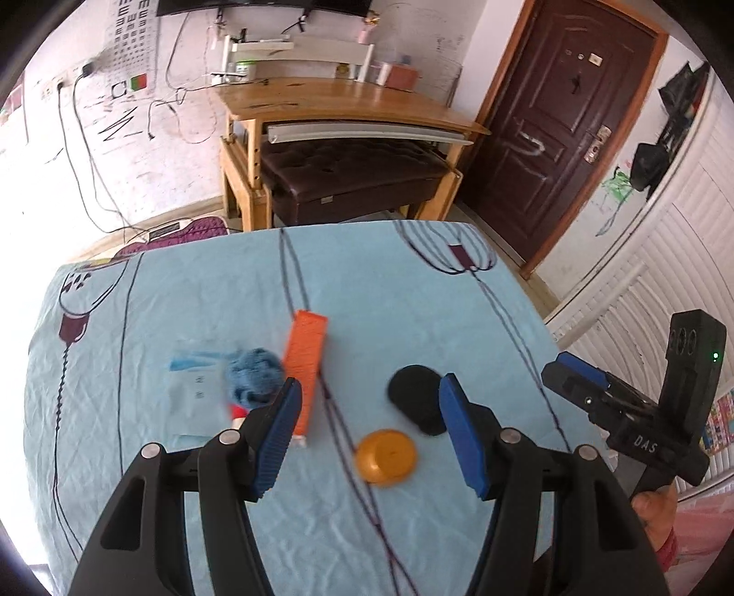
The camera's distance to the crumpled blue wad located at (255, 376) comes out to 0.147 meters.
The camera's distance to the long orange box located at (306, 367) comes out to 0.180 meters.
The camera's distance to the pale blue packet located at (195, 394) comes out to 0.162 meters.
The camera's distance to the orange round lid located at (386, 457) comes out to 0.158 meters.
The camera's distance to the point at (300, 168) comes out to 0.876 meters.
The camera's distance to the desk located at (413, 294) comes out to 0.273 meters.
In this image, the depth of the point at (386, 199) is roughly 1.156 meters.
